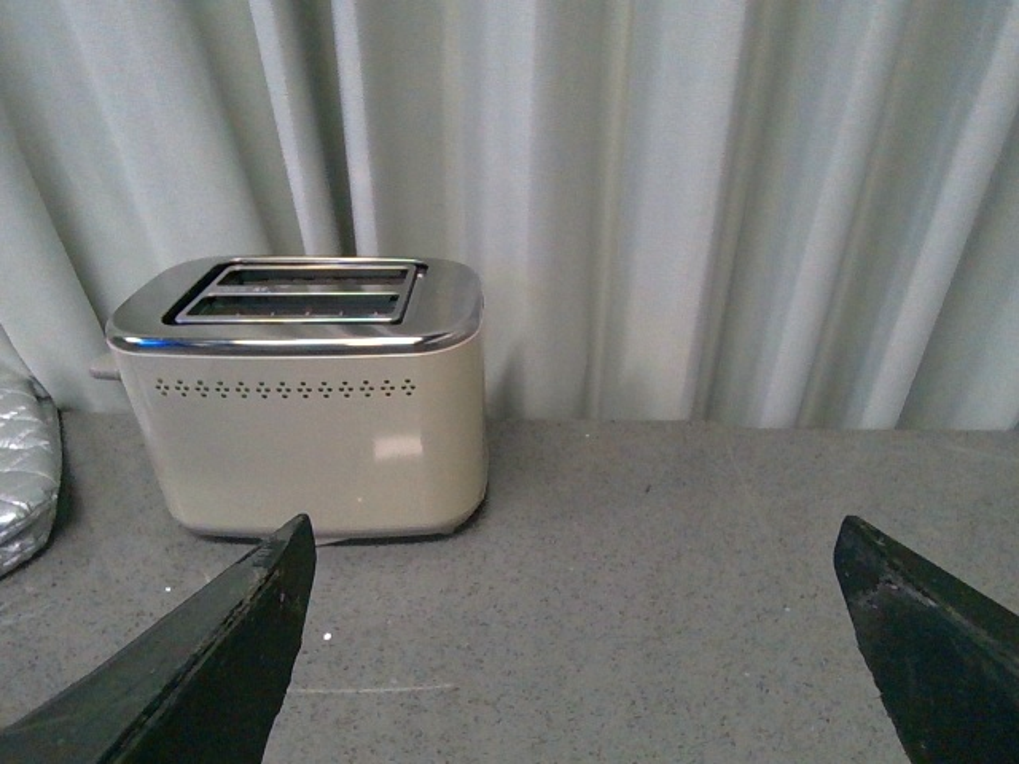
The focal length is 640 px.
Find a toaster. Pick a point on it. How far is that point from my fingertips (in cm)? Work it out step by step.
Where the fingertips would meet: at (560, 532), depth ≈ 10.0 cm
Toaster: at (312, 385), depth ≈ 40.5 cm
Forward = object depth - fingertip depth = 40.5 - 10.0 = 30.5 cm
Right of the fingertips ≈ -13.4 cm
Down from the fingertips ≈ -2.5 cm
Distance = √(forward² + right² + down²) = √(30.5² + (-13.4)² + (-2.5)²) = 33.4 cm
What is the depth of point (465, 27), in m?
0.51
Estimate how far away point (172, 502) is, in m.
0.47
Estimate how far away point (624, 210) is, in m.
0.58
